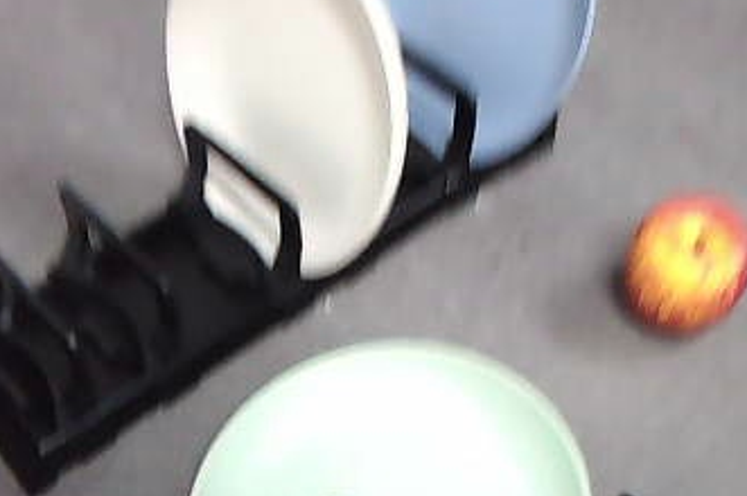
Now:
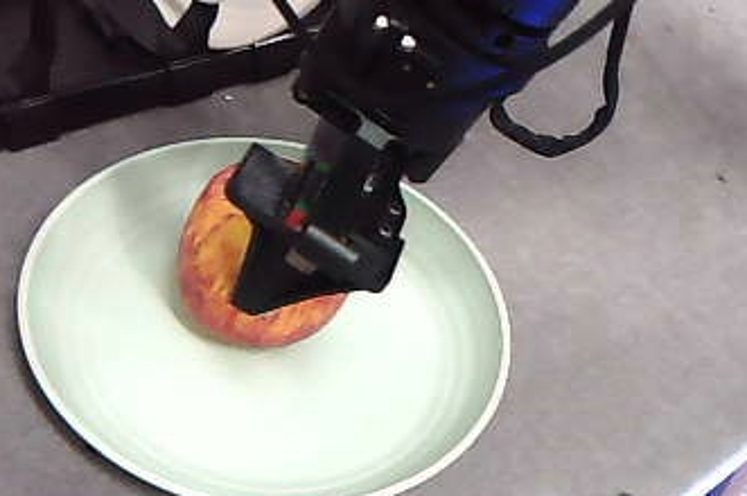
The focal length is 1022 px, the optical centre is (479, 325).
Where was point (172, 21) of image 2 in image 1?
[270, 258]
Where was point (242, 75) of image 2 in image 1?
[335, 284]
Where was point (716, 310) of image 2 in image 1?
out of view
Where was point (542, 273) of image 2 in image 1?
[622, 411]
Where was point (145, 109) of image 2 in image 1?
[262, 337]
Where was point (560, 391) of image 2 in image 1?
out of view
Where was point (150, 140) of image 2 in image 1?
[270, 367]
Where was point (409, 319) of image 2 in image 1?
[505, 489]
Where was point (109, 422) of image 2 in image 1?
out of view
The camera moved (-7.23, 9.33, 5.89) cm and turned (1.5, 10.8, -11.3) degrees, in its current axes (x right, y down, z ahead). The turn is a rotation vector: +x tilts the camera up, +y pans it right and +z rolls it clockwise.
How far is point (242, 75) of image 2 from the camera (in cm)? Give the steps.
Same point in image 1: (335, 284)
Lens distortion: small
Without the rotation = (335, 284) rotated by (-1.5, -10.8, 11.3) degrees = (141, 261)
Parallax in y = 261 − 75 = 186 px
Pixels from centre = 261 − 325 = -64 px
Depth = (focal length × move down − pixels from centre × move ahead) ÷ parallax = (1022 × 9.33 − (-64) × 5.89) ÷ 186 = (9535.26 − (-376.96)) ÷ 186 = 9912.22 ÷ 186 = 53.3 cm
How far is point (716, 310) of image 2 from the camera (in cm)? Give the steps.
Same point in image 1: out of view, so can't triangulate
Depth by eye ≈ 53.8 cm
